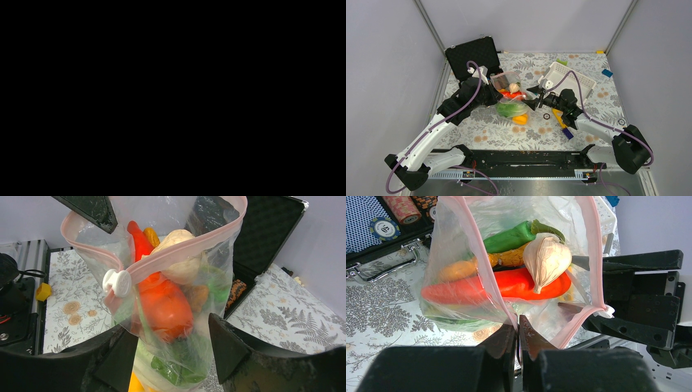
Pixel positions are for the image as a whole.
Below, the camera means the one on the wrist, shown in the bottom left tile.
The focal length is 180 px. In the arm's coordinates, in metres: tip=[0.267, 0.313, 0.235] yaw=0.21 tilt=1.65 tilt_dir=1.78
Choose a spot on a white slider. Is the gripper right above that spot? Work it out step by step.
White slider: pixel (117, 282)
Spot straight below the gripper: (173, 317)
Offset right in the picture ≈ -0.031 m
Offset up in the picture ≈ -0.026 m (measured in the arm's xy plane; from this camera angle, the point appears above the landing spot)
Picture right, in the arm's axes = (cos(yaw), sin(yaw)) = (cos(0.21), sin(0.21)) = (0.978, 0.208)
Picture up, in the arm's axes = (-sin(yaw), cos(yaw)) = (-0.208, 0.978)
Move = offset right * picture right + offset up * picture up = -0.031 * (0.978, 0.208) + (-0.026) * (-0.208, 0.978) = (-0.025, -0.032) m
Target = tip + move = (0.267, 0.313) + (-0.025, -0.032) = (0.242, 0.281) m
Length of the move = sqrt((-0.025)^2 + (-0.032)^2) = 0.041 m
Lined up (within 0.02 m)? 0.041 >= 0.02, so no
